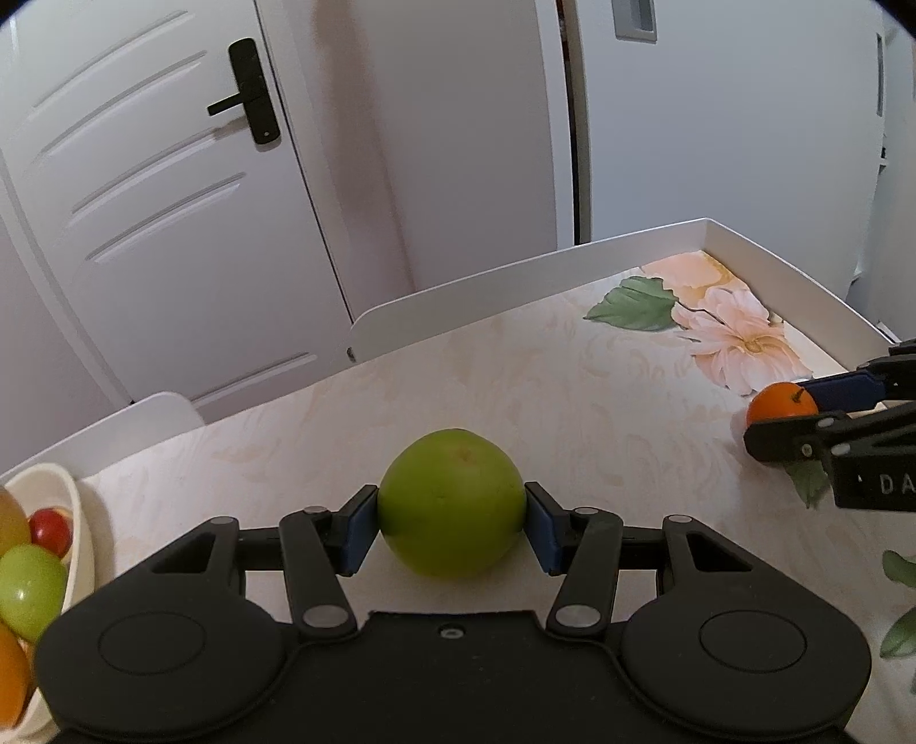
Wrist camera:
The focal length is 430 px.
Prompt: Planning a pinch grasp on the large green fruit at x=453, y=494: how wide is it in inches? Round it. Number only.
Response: 2

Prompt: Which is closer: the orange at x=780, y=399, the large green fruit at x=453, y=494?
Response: large green fruit

